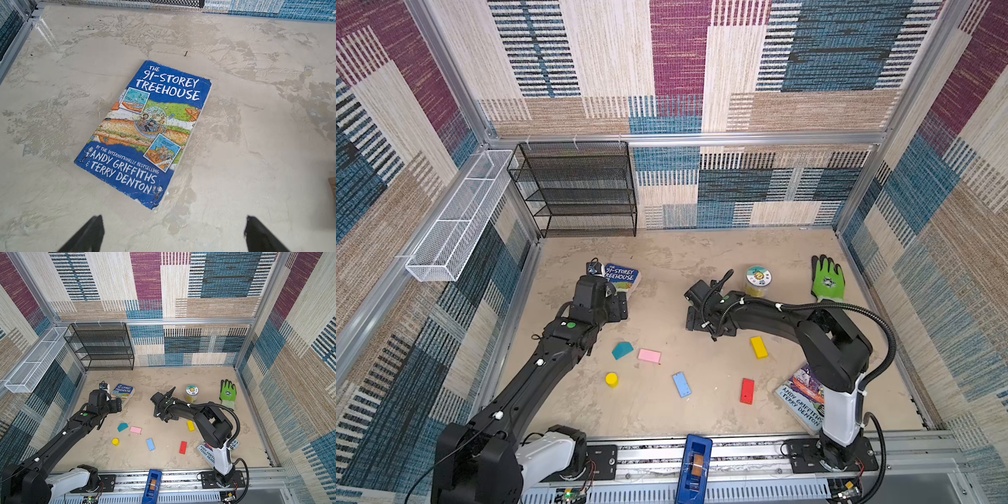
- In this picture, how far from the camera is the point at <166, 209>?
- Its depth is about 0.25 metres.
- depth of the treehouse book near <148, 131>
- Maybe 0.26 metres.
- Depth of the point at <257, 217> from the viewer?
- Around 0.25 metres.
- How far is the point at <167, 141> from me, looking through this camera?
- Roughly 0.25 metres.
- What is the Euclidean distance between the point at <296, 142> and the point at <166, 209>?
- It comes to 0.23 metres.
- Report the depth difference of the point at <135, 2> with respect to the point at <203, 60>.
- The point at <135, 2> is 0.07 metres farther back.
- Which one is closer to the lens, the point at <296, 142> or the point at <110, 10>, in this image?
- The closer one is the point at <296, 142>.
